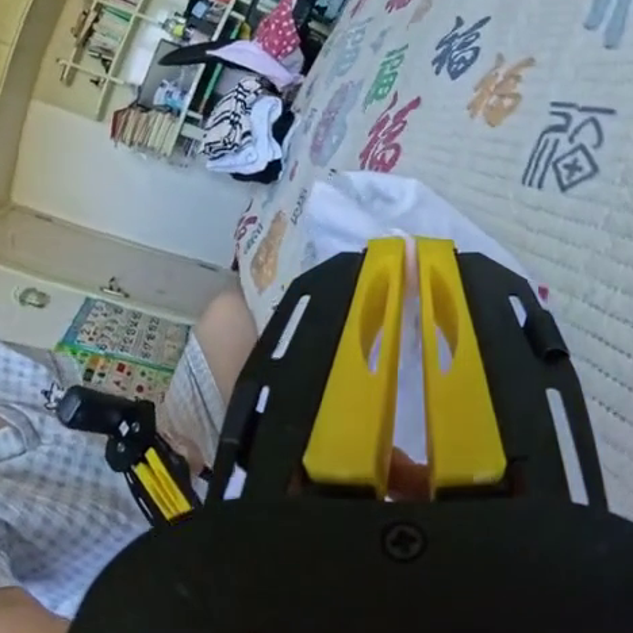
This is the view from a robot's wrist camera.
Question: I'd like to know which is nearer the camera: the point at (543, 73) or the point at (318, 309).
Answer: the point at (318, 309)

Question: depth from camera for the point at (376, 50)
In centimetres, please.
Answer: 49.0cm

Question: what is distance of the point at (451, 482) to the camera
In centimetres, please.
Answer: 6.0cm

